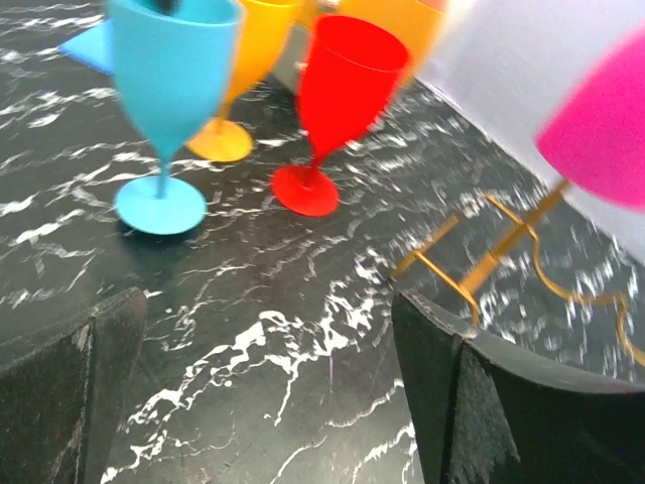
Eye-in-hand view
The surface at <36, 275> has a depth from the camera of 0.30m.
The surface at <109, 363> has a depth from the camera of 0.11m.
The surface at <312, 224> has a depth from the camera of 0.44m.
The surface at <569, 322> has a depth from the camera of 0.47m.
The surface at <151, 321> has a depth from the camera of 0.31m.
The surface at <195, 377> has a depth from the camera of 0.30m.
